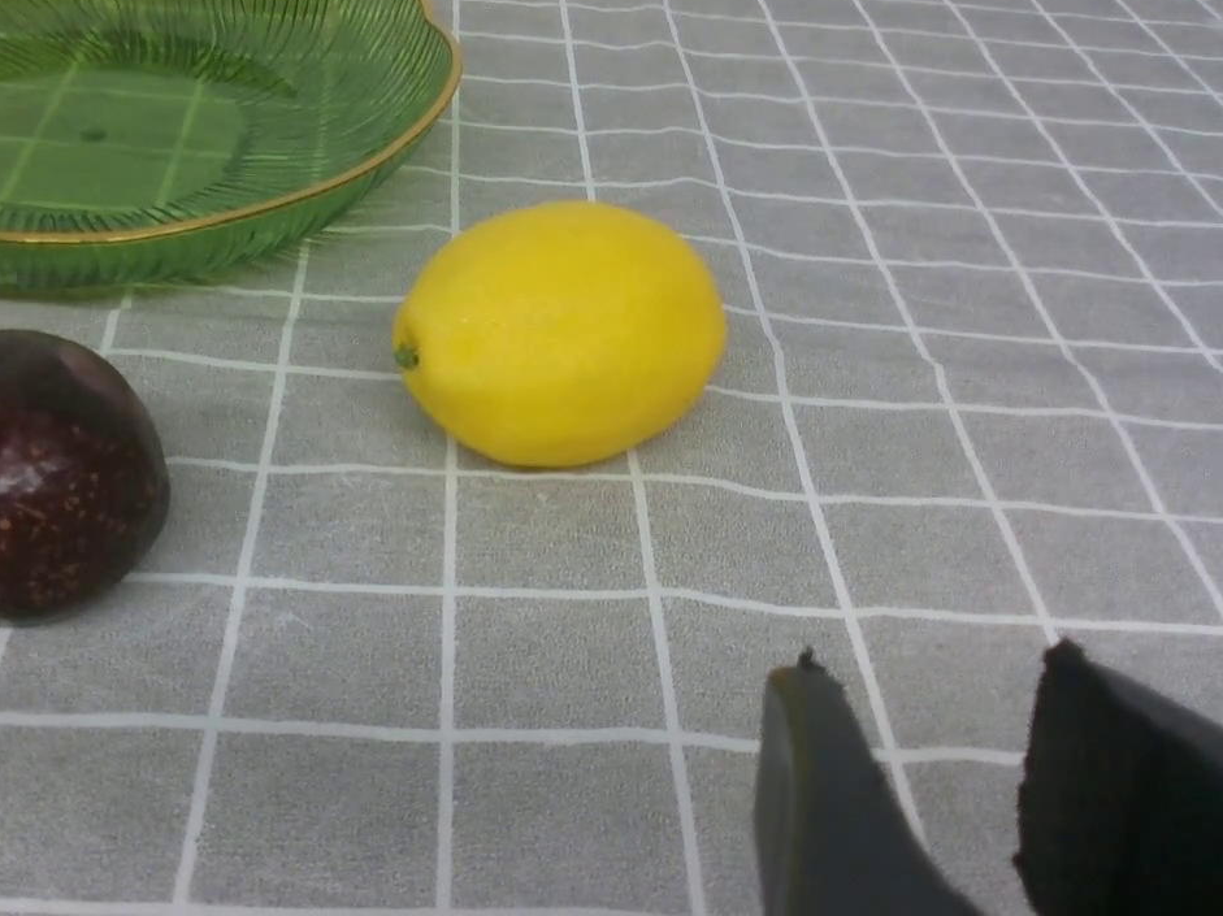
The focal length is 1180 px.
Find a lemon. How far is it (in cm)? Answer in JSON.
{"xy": [560, 329], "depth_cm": 27.3}
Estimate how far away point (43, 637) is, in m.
0.262
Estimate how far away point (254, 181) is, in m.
0.409
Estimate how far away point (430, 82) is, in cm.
40.4
